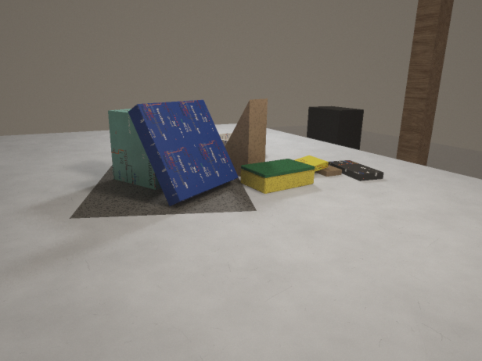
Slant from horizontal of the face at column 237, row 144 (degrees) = 90 deg
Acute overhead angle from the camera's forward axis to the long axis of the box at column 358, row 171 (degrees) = 20 deg
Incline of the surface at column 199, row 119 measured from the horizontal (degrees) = 60 deg
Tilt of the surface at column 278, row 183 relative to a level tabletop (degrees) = 90 deg
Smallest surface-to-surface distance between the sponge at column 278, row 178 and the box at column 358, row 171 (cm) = 9.3 cm
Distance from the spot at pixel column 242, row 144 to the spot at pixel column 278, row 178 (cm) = 11.3 cm
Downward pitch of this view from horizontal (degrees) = 17 deg
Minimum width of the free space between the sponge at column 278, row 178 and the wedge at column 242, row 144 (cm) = 1.8 cm
